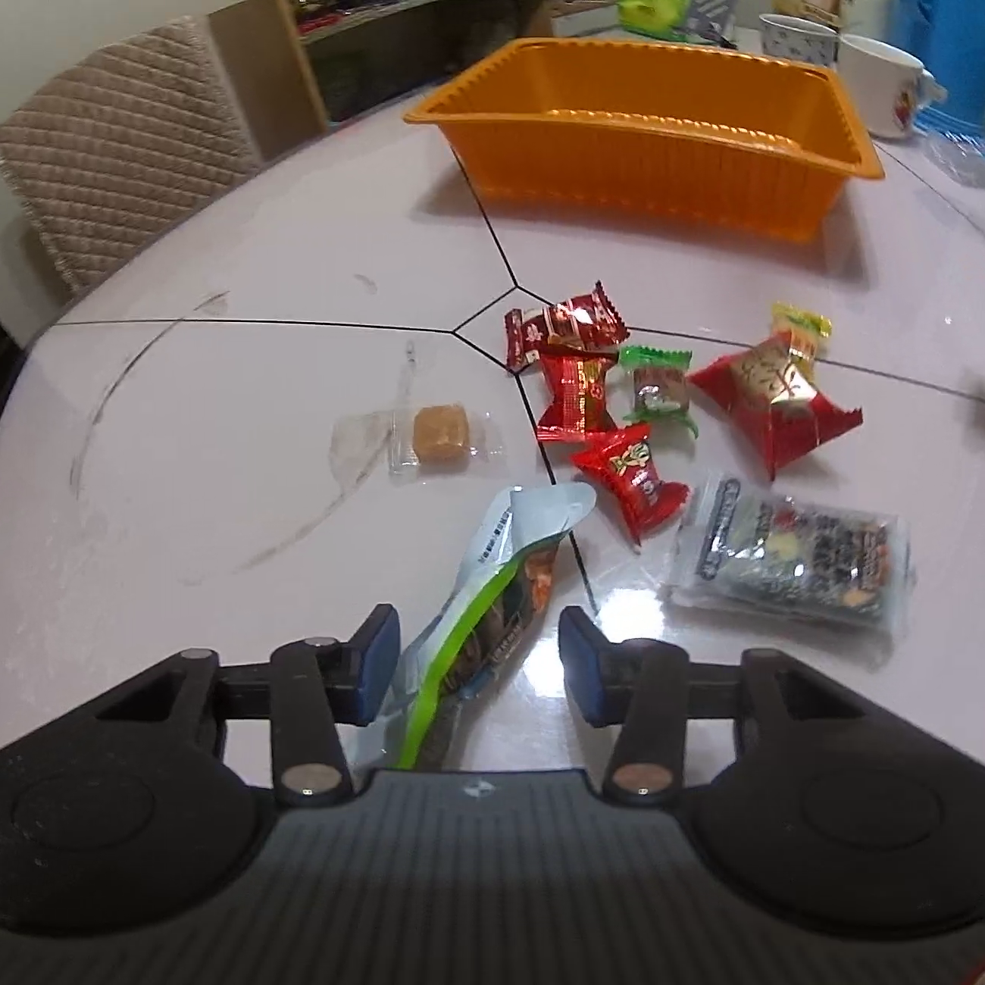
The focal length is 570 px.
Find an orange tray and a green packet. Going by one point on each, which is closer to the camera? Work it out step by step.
Orange tray: pixel (797, 138), depth ≈ 33.6 cm
Green packet: pixel (502, 586), depth ≈ 16.4 cm
Depths: 16.4 < 33.6
Closer to the camera: green packet
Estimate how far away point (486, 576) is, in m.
0.17
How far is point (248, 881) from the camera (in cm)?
4.2
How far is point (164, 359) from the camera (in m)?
0.31
